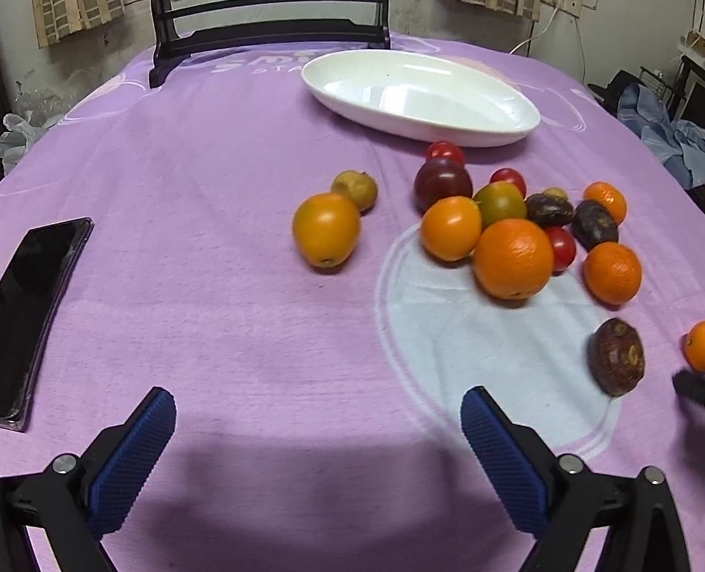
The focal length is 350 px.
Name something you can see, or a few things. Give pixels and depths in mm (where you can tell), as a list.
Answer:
- smallest (704, 346)
- single black phone (22, 318): 139 mm
- single white oval dish (422, 95): 353 mm
- worktop (220, 306): 166 mm

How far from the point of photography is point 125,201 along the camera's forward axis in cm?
21.1

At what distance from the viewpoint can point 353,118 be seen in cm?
26.8

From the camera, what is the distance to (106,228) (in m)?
0.19

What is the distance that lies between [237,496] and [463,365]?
0.380 ft

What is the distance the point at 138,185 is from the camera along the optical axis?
0.22 m

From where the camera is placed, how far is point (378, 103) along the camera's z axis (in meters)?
0.32

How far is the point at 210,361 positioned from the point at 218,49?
51.4 centimetres

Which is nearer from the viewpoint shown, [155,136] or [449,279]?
[449,279]

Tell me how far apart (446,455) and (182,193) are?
22.8cm

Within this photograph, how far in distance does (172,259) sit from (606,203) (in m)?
0.32

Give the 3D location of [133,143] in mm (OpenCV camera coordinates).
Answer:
(-203, -138, 261)

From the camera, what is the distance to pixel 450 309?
0.580ft

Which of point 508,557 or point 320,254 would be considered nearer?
point 508,557

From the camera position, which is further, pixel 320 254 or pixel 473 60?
pixel 473 60

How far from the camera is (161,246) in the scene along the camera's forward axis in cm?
18.8

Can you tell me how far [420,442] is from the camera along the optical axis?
5.23 inches

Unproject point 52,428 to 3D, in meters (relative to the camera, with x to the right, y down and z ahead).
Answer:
(-0.145, 0.070, 0.111)
